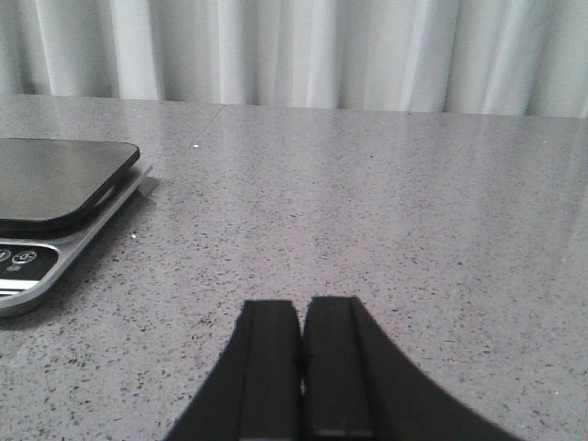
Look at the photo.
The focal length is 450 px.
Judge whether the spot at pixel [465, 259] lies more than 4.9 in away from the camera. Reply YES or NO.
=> YES
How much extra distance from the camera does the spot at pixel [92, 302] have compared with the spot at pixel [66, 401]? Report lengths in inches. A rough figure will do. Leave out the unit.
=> 2
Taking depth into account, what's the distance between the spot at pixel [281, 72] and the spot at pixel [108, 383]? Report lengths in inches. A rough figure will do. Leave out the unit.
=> 22
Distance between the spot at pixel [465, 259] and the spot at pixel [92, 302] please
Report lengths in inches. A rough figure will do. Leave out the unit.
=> 9
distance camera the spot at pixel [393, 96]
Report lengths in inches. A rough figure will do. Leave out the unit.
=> 27
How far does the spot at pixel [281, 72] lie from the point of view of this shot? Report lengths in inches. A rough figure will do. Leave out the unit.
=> 27
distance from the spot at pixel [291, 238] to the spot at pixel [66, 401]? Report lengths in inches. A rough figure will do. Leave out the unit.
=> 7
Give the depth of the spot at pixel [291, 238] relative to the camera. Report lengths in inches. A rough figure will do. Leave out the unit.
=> 13
